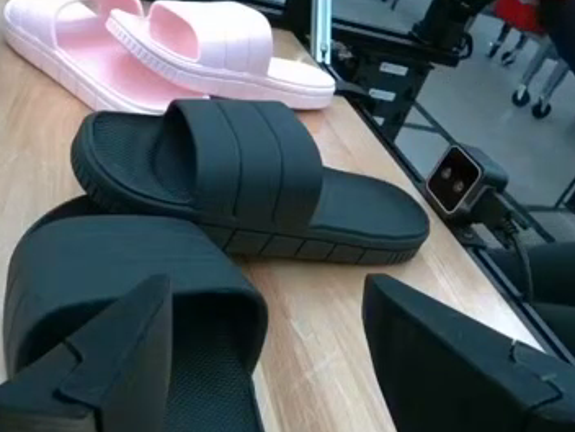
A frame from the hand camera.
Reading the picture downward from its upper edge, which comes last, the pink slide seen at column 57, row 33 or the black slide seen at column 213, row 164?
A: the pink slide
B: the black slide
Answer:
B: the black slide
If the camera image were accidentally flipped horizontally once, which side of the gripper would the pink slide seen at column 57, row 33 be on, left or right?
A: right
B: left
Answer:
A: right
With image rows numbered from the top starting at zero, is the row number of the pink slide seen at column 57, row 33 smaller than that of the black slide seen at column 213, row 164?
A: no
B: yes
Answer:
B: yes
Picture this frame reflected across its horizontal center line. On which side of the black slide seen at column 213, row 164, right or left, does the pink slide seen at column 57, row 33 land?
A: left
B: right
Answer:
A: left
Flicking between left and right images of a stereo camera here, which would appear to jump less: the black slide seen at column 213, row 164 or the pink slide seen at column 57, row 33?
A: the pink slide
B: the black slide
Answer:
A: the pink slide
